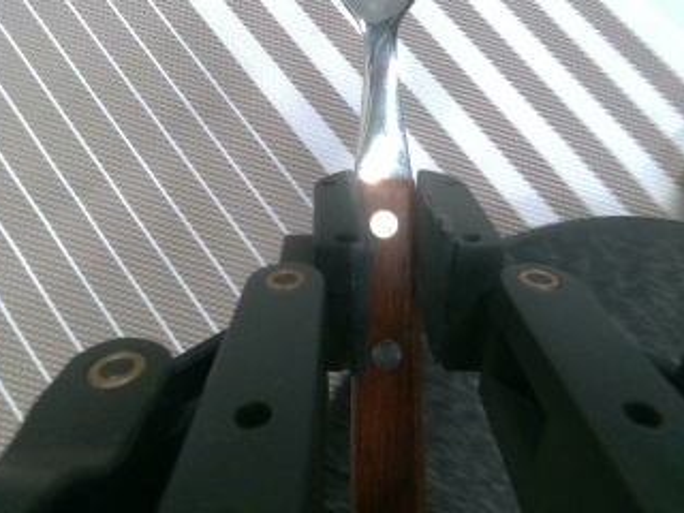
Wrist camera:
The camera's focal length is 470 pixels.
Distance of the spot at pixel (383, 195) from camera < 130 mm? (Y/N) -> Y
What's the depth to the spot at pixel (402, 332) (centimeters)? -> roughly 9.8 cm
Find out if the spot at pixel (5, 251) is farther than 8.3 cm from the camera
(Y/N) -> Y
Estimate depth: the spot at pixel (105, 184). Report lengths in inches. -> roughly 6.3 in
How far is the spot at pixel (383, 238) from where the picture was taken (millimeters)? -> roughly 102 mm
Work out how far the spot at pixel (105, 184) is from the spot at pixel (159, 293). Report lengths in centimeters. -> roughly 4.3 cm
